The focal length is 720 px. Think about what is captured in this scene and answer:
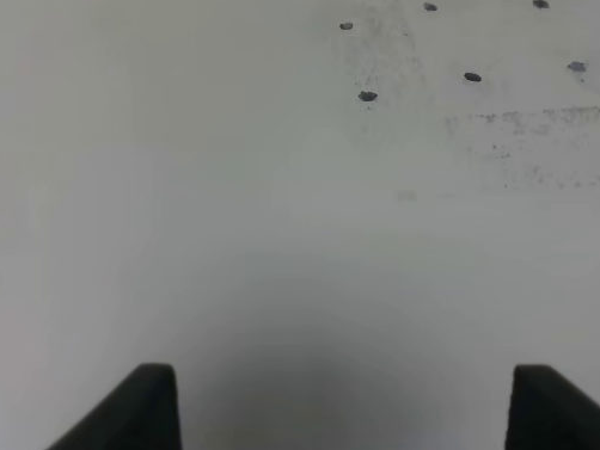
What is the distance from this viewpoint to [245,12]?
467mm

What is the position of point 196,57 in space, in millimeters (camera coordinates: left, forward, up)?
(63, 447, 103)

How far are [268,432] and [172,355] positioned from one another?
59 millimetres

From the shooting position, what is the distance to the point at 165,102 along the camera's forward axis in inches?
16.94

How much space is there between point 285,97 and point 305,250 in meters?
0.104

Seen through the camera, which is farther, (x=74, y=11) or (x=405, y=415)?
(x=74, y=11)

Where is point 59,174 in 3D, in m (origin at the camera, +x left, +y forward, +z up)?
(0.132, 0.404, 0.028)

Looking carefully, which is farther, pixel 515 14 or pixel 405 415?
pixel 515 14

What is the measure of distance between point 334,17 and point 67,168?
191mm

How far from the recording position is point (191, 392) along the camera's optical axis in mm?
344

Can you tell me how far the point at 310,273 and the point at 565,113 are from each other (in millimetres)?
184

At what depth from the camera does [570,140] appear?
1.362ft

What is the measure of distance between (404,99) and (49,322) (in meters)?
0.232

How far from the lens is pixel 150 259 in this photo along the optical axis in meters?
0.378

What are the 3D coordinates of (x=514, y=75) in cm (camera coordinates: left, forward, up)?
(-13.1, 44.0, 9.1)

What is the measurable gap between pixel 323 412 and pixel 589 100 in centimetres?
24.5

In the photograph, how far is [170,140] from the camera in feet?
1.364

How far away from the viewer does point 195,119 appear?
42.3 cm

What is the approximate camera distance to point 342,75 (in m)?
0.440

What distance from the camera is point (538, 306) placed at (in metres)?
0.364
